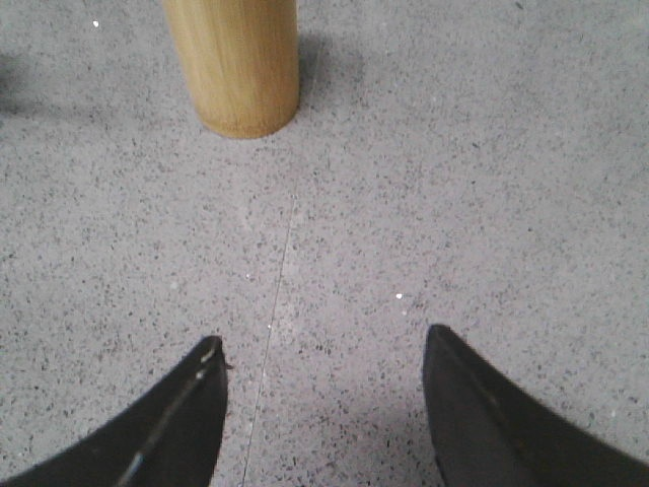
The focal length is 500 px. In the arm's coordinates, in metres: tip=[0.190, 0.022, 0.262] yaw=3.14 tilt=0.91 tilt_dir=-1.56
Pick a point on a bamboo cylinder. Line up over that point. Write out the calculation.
Bamboo cylinder: at (233, 63)
Spot straight below the gripper: (342, 462)
Error right in the image: about -0.056 m
Error up in the image: about 0.208 m
Image right, in the arm's axes = (cos(yaw), sin(yaw)) = (cos(3.14), sin(3.14)) = (-1.000, 0.002)
Image up, in the arm's axes = (-sin(yaw), cos(yaw)) = (-0.002, -1.000)
Move = error right * image right + error up * image up = -0.056 * (-1.000, 0.002) + 0.208 * (-0.002, -1.000) = (0.056, -0.208) m
New position = tip + move = (0.190, 0.022) + (0.056, -0.208) = (0.246, -0.186) m
Distance to move = sqrt(0.056^2 + (-0.208)^2) = 0.215 m
Lined up to begin with (within 0.02 m)? 0.215 >= 0.02, so no
